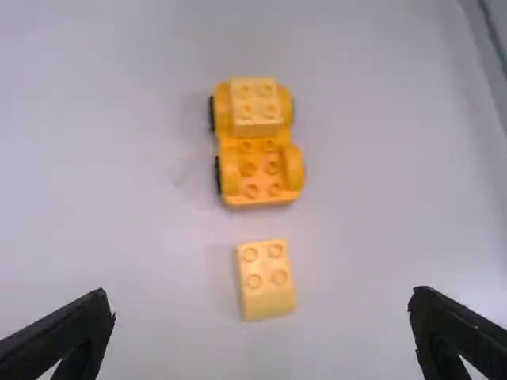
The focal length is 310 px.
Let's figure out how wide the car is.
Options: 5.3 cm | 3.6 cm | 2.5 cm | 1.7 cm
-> 5.3 cm
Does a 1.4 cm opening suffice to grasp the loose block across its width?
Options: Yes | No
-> No
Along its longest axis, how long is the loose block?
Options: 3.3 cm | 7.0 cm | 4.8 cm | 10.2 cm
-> 4.8 cm
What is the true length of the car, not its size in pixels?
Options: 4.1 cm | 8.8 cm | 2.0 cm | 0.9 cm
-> 8.8 cm
